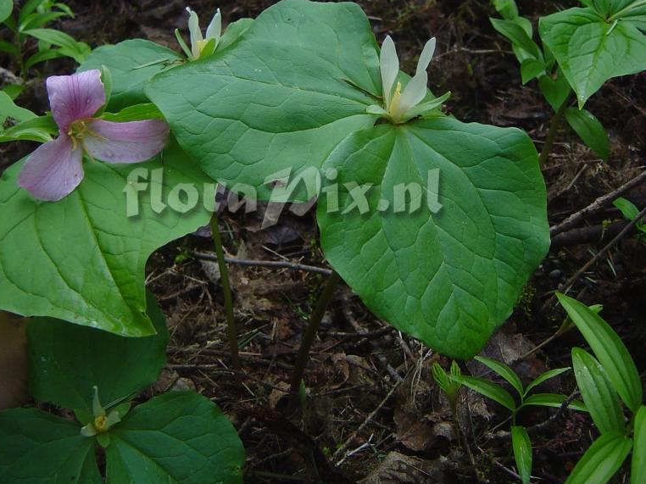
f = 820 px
Input: How wide do my fingers need to spread to hold the green stem near x=226, y=296? Tell me briefly.
Output: Around 0.6 cm, I'd say.
Input: Distance of the green stem near x=226, y=296 from the lens? Answer in a sentence.
Output: It's roughly 56.7 cm from the lens.
